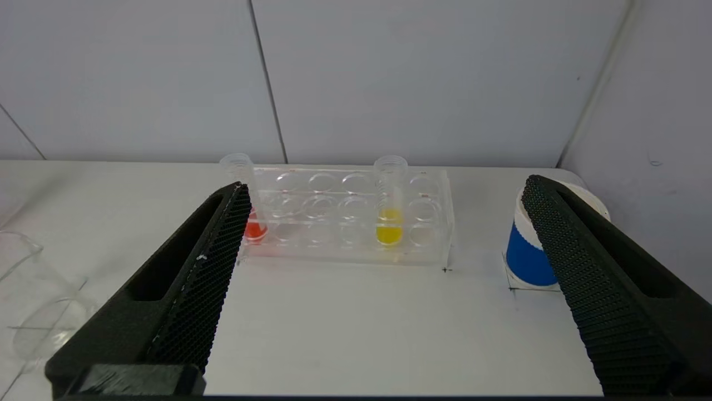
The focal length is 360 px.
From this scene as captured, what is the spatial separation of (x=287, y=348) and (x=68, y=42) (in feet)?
1.469

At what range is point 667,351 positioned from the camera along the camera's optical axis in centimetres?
6.5

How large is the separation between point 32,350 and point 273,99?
363 millimetres

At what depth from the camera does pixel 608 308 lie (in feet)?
0.267

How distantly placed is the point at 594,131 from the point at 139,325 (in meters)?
0.524

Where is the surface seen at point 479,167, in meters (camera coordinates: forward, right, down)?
(0.511, 0.170, -0.053)

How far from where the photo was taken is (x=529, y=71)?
0.430 meters

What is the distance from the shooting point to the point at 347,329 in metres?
0.347

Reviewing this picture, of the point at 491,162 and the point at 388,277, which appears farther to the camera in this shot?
the point at 491,162

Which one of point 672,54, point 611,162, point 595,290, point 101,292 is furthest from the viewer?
point 611,162

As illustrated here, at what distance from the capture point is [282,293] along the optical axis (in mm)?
378

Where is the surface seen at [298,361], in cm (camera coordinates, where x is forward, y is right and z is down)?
(32.7, -5.4, 14.1)

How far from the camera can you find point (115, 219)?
1.530 feet

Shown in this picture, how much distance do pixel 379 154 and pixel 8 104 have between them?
1.729 feet

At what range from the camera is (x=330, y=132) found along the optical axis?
1.663 feet

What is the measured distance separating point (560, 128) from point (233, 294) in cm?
46.0

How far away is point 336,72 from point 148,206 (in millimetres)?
306

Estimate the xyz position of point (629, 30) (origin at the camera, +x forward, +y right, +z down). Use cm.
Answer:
(38.5, 29.0, -18.7)

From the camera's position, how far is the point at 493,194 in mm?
470

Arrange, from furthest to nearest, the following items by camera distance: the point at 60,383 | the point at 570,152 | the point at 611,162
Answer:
the point at 570,152, the point at 611,162, the point at 60,383

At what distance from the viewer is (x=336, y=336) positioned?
0.343 m

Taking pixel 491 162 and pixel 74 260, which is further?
pixel 491 162

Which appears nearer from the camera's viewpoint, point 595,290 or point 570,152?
point 595,290
